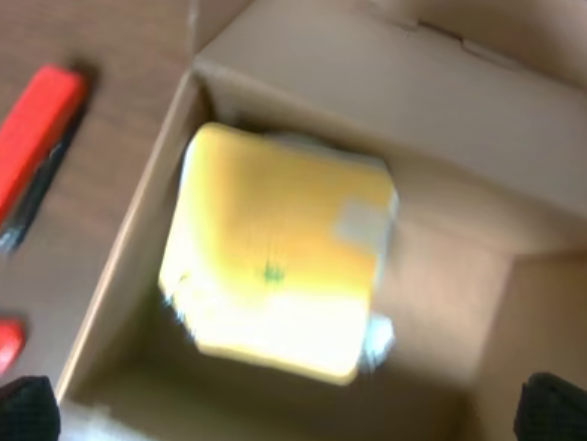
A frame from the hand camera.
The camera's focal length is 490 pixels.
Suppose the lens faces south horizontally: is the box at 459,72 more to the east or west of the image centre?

west

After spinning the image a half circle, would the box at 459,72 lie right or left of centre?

left

